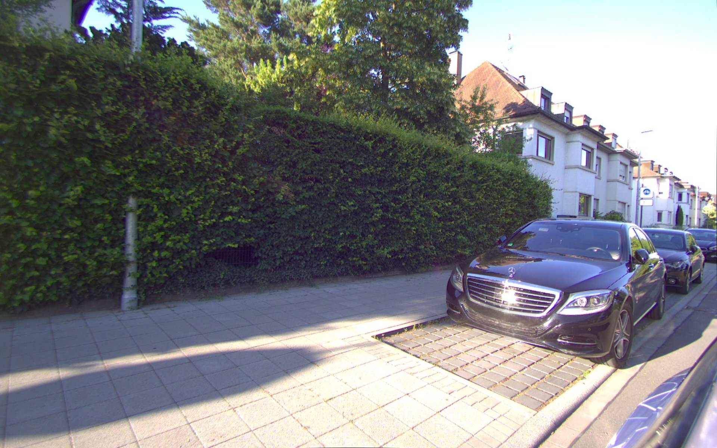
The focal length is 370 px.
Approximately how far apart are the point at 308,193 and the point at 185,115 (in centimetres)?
216

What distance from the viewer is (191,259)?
17.0 feet

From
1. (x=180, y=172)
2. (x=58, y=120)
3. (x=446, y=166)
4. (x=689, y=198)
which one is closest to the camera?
(x=58, y=120)

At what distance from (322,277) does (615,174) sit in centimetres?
3065

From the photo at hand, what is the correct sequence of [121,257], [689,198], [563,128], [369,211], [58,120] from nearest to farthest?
[58,120] < [121,257] < [369,211] < [563,128] < [689,198]

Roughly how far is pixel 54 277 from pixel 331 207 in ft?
13.0

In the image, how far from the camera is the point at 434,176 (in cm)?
832

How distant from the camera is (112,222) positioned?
15.1 feet

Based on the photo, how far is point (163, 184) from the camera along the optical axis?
488 centimetres

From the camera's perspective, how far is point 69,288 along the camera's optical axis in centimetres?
435

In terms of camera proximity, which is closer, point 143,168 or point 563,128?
point 143,168

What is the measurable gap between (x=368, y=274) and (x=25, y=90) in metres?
5.85

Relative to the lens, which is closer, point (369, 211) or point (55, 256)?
point (55, 256)

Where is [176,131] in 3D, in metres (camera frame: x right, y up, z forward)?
(-2.32, 1.11, 4.85)

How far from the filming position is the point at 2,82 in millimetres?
3696

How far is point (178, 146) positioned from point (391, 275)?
15.8 feet

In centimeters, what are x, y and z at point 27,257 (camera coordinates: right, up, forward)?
(-351, -39, 399)

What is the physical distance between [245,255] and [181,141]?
7.47 feet

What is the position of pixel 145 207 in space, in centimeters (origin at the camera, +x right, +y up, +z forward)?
(-268, 16, 477)

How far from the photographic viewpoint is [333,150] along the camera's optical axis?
21.4ft

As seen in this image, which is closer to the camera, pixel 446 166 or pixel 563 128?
pixel 446 166

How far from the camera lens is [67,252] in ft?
14.1

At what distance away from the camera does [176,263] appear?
5000mm
